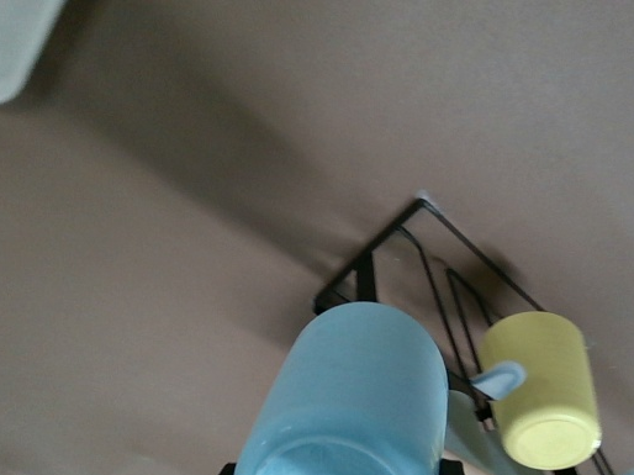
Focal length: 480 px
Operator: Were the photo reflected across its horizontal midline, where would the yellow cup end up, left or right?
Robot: right
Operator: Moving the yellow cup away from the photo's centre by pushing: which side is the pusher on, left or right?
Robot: left
